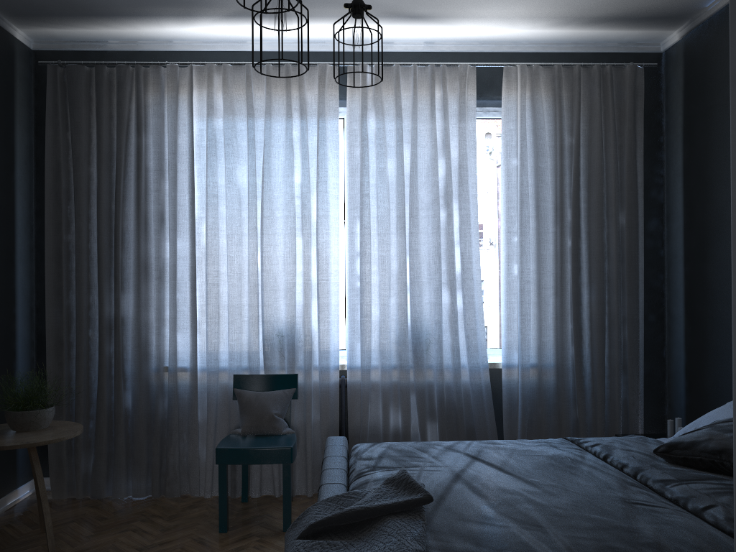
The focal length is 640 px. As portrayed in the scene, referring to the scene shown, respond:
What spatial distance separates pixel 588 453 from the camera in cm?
290

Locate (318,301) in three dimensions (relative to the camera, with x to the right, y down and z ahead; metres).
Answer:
(-0.32, 0.10, 4.07)

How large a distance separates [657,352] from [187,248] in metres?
3.25

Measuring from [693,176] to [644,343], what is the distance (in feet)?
3.81

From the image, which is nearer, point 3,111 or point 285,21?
point 285,21

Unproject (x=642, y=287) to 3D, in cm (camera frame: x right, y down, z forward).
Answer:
(181, 1, 420)

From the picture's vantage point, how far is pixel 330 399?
4.09 metres

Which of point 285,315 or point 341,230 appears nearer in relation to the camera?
point 285,315

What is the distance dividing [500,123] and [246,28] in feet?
6.13

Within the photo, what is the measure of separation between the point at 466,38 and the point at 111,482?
3.73 metres

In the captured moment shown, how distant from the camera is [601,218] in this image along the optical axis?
4.12m

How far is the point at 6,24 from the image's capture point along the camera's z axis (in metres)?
3.93

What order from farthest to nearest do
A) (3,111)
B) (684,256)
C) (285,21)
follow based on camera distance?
(684,256), (3,111), (285,21)

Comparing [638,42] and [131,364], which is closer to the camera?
[131,364]

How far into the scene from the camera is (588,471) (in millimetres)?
2476

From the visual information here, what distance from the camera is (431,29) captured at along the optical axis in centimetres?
412

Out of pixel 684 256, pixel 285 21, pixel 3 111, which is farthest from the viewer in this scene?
pixel 684 256

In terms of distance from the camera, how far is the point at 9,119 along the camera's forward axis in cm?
398

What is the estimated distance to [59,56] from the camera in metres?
4.28

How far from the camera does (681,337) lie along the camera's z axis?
4.20 m

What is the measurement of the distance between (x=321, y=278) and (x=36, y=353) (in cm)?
200

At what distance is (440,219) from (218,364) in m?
1.70

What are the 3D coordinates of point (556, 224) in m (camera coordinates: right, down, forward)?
(1.23, -0.40, 4.16)
